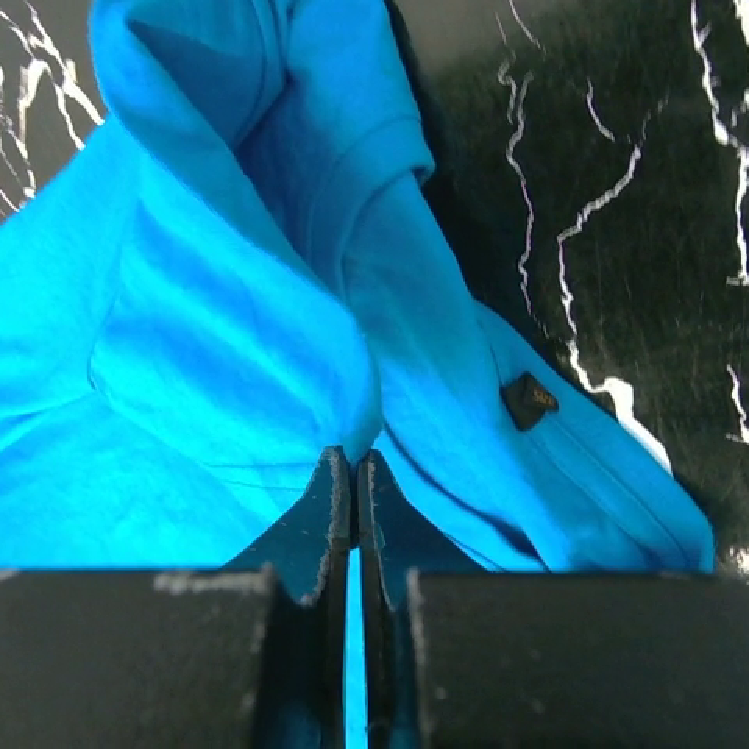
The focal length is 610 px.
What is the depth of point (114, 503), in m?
0.321
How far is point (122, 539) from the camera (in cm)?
32.7
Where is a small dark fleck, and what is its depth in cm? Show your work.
Position in the image: (531, 400)
Endpoints: (515, 379), (539, 419)
Size in pixels = sqrt((539 - 515)^2 + (419 - 379)^2) = 47 px
Actual size: about 1.5 cm
Distance = focal length * actual size / size in pixels = 610 * 1.5 / 47 = 19.5 cm
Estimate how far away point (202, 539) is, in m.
0.301
